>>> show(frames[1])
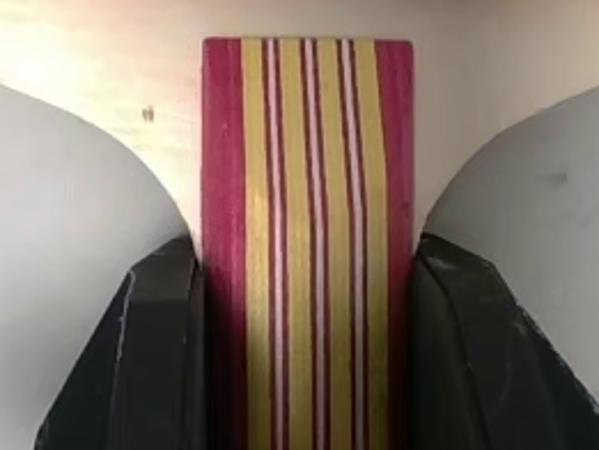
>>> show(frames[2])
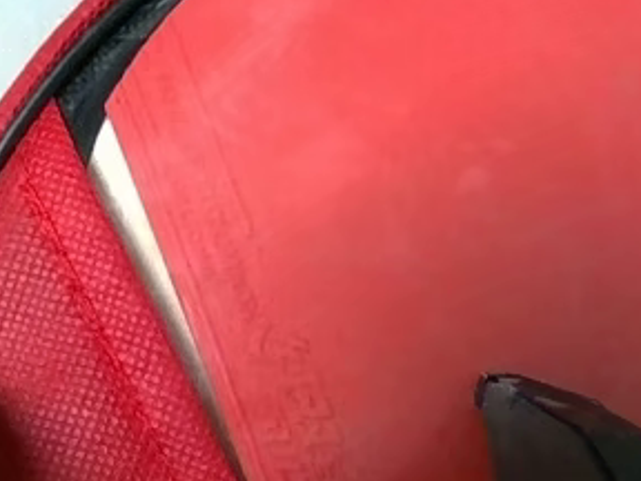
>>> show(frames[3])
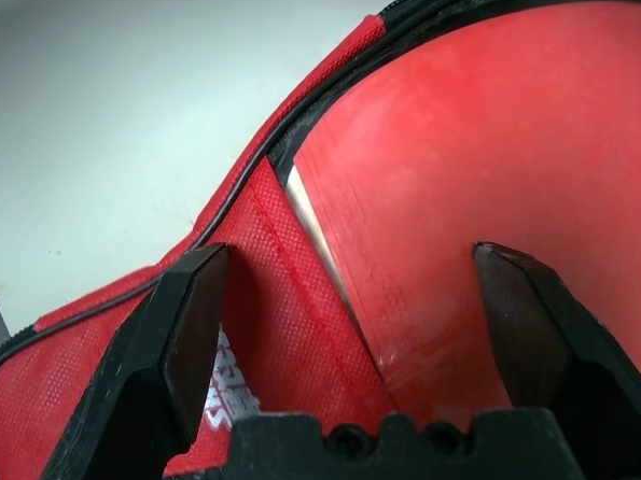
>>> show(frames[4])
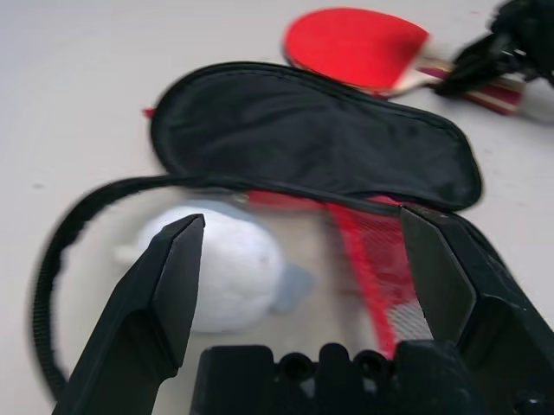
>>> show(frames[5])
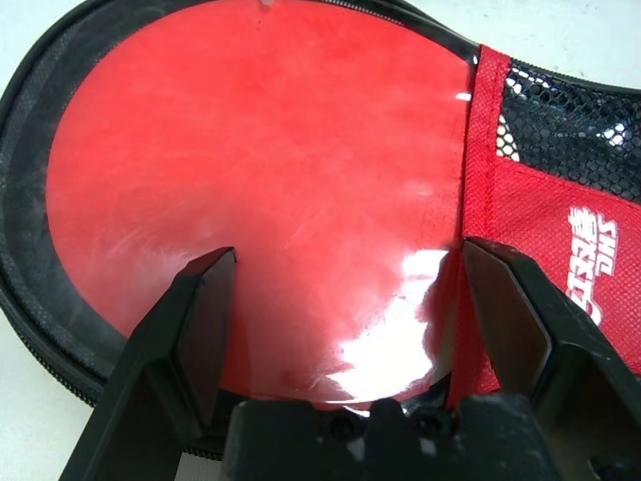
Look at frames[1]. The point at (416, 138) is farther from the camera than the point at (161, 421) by 24 mm.
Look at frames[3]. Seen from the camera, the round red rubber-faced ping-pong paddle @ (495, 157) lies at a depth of 121 mm.
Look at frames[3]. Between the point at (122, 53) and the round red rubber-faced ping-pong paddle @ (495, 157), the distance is 131 mm.
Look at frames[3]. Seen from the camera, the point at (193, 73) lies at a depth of 144 mm.
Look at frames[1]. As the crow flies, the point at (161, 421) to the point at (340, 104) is 40 mm.
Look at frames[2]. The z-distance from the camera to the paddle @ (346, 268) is 127 mm.
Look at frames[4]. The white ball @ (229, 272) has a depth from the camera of 177 mm.
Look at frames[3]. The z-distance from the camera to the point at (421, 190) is 123 mm.
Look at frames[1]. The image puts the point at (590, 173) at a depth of 117 mm.
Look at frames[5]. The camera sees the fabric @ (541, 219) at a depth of 135 mm.
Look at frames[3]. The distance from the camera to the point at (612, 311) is 116 mm.
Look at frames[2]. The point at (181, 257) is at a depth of 126 mm.
